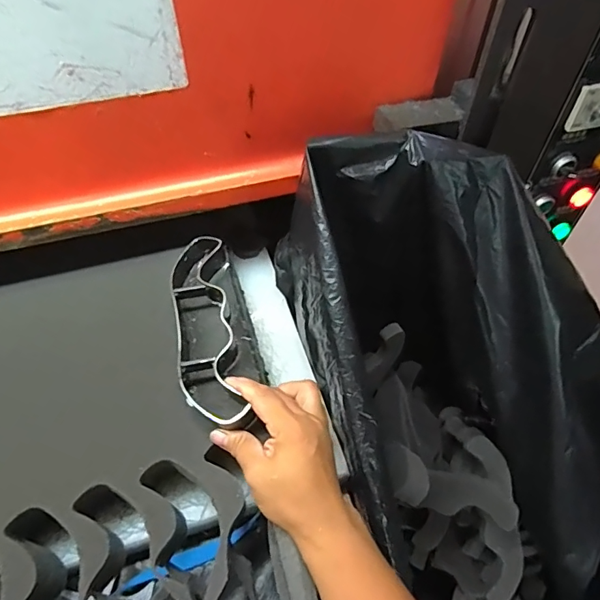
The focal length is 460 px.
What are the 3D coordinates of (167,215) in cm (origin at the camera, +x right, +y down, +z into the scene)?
(-14.4, -9.2, 49.6)

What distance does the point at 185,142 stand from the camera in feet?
1.50

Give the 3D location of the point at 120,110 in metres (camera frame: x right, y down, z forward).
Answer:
(-0.163, -0.173, 0.416)

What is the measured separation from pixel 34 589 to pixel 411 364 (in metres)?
0.52

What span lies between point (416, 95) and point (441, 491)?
0.48 meters

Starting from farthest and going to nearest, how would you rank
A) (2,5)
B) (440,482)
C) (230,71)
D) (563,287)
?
(440,482) → (563,287) → (230,71) → (2,5)

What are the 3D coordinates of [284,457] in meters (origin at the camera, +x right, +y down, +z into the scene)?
(-0.012, 0.122, 0.353)

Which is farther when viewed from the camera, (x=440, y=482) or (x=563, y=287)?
(x=440, y=482)

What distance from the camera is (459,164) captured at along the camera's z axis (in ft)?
1.38

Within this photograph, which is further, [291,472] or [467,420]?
[467,420]

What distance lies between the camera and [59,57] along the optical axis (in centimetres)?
36.6

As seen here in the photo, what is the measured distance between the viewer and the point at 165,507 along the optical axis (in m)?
0.36

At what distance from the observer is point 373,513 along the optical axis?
392 millimetres

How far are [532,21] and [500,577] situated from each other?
622mm

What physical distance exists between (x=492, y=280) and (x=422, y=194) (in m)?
0.12

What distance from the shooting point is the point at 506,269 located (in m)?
0.47

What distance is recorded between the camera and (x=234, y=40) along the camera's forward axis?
0.40 meters

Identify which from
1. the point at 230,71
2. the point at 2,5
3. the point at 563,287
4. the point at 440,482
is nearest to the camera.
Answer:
the point at 2,5

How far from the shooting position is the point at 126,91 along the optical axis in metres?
0.40

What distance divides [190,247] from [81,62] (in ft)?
0.63

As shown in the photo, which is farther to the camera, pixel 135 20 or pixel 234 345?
pixel 234 345

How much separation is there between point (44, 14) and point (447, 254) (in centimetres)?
40.6

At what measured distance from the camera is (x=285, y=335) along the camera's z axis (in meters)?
0.54
